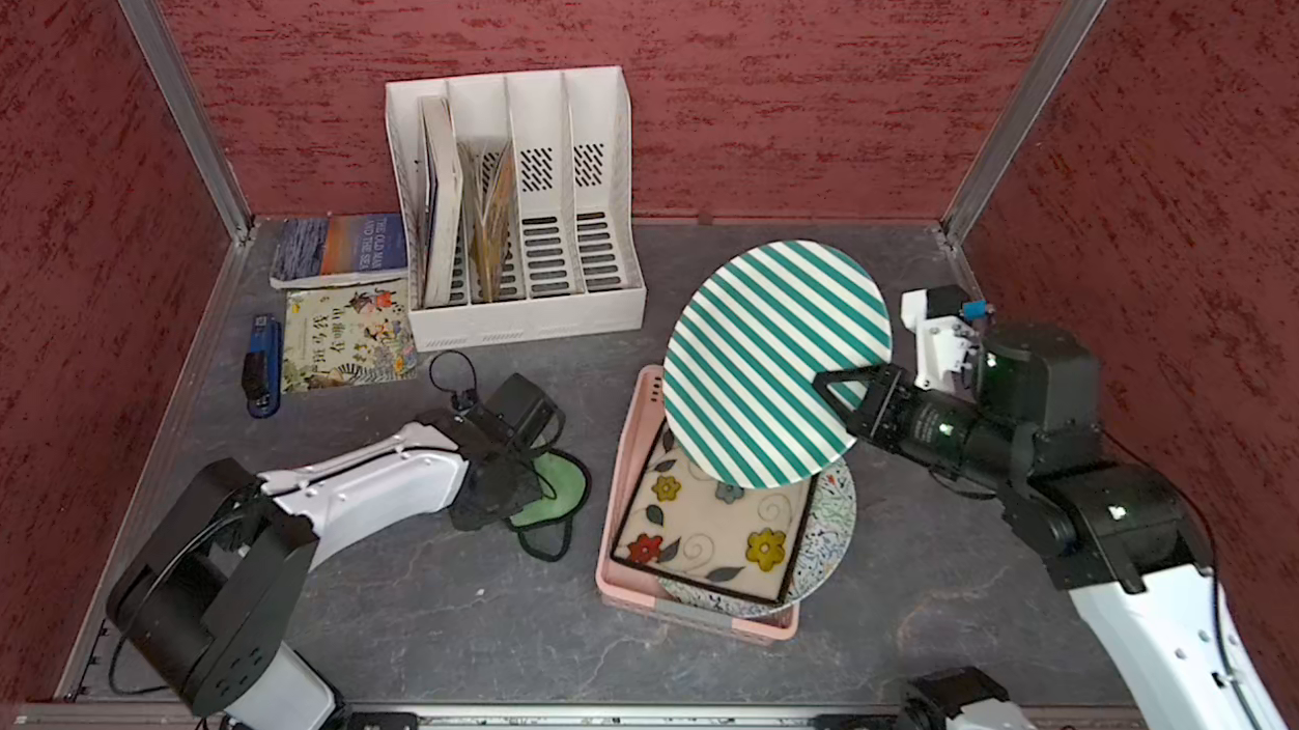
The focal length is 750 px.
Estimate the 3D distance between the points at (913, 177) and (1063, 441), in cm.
80.1
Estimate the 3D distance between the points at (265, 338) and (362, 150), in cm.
32.2
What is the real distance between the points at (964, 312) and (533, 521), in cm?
51.8
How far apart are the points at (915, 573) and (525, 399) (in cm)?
52.6
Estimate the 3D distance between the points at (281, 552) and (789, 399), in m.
0.467
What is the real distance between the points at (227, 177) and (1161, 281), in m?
1.260
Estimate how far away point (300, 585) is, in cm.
46.8
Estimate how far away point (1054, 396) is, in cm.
48.6
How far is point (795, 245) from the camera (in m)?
0.764
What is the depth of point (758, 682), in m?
0.803
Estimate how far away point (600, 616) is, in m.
0.843
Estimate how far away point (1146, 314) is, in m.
0.871
